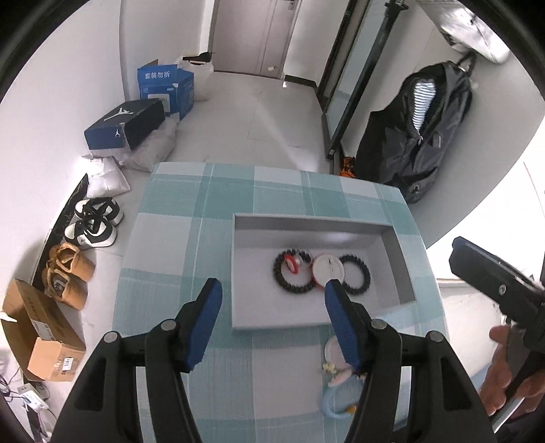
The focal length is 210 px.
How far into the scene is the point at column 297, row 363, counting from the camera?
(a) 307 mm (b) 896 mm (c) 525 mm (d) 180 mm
d
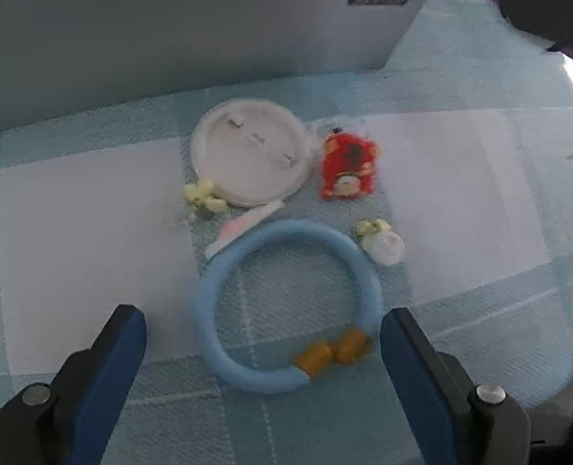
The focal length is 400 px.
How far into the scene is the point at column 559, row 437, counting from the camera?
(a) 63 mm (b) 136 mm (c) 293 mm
a
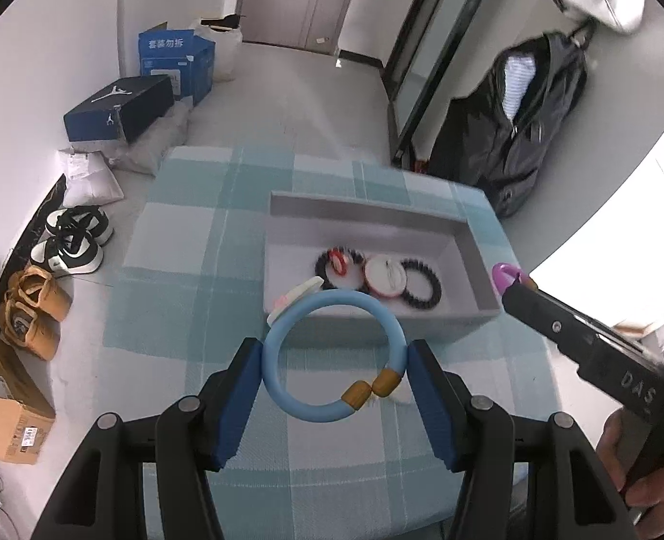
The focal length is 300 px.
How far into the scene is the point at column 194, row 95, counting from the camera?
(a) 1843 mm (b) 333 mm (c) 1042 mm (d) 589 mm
c
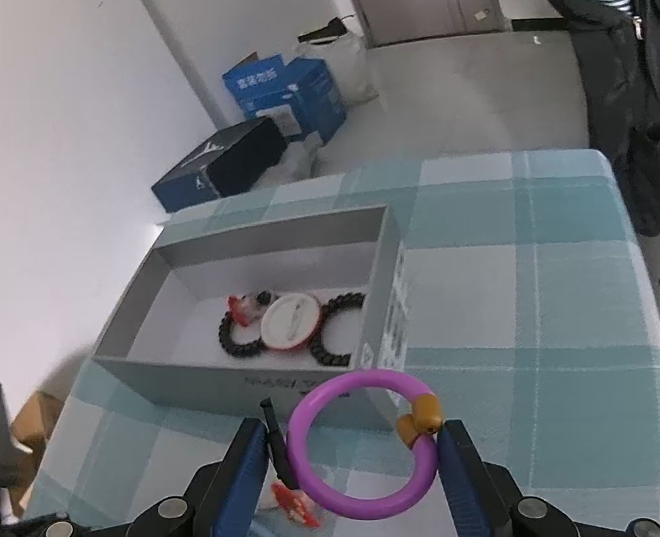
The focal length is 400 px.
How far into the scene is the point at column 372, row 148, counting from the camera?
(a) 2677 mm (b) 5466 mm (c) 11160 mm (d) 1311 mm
d
